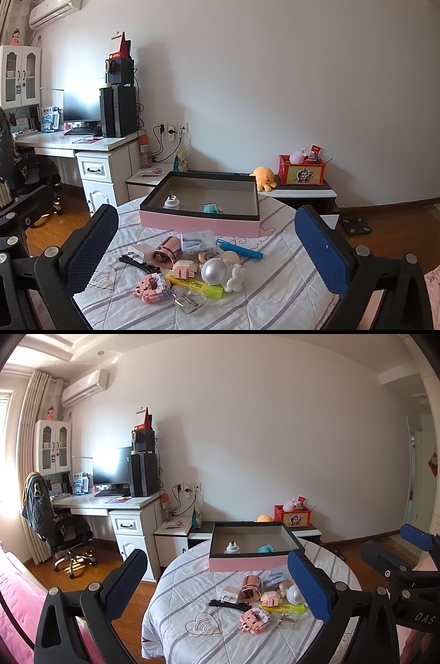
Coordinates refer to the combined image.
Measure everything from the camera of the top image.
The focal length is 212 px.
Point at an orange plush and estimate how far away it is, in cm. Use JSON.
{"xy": [263, 176], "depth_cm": 135.6}
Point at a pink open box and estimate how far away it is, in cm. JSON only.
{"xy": [198, 222], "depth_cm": 45.3}
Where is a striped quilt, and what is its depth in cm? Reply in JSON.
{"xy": [243, 323], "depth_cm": 22.2}
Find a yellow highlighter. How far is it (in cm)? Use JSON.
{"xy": [195, 283], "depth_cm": 30.0}
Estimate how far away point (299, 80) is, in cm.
145.4
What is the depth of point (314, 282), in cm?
28.1
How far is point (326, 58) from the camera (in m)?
1.376
